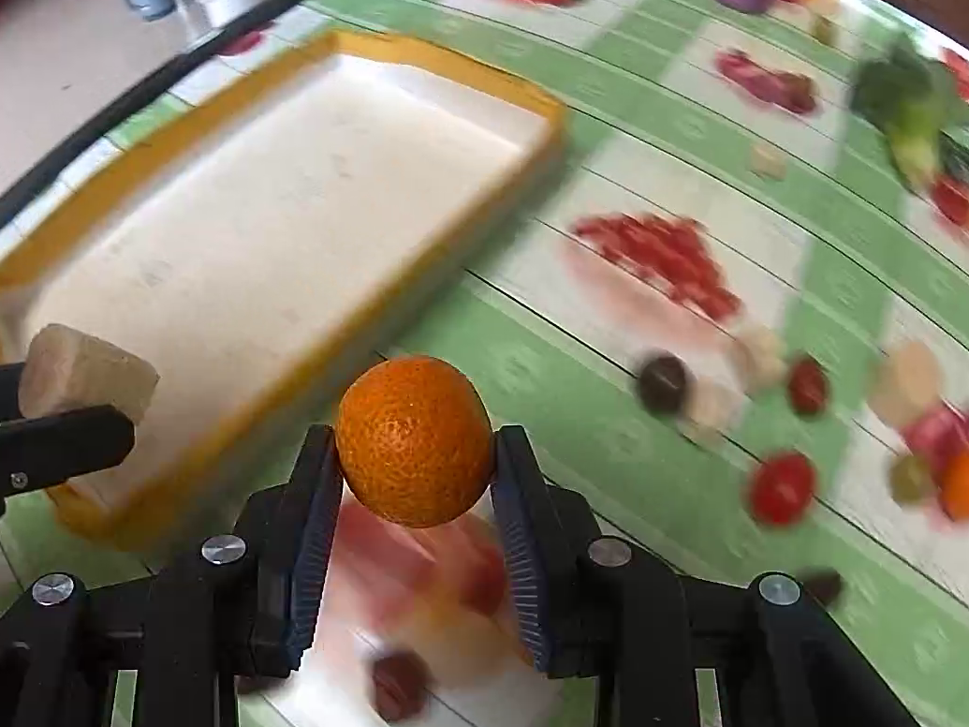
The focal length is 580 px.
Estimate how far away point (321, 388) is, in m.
0.223
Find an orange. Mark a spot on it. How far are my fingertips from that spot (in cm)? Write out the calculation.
Where the fingertips would meet: pixel (413, 451), depth: about 12.9 cm
Orange: pixel (411, 422), depth: about 10.4 cm
Forward = object depth - fingertip depth = 10.4 - 12.9 = -2.5 cm
Right of the fingertips: about -0.1 cm
Down from the fingertips: about -1.3 cm
Total distance = sqrt(forward^2 + right^2 + down^2) = sqrt((-2.5)^2 + (-0.1)^2 + (-1.3)^2) = 2.8 cm
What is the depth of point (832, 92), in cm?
33.9
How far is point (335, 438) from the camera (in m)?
0.114
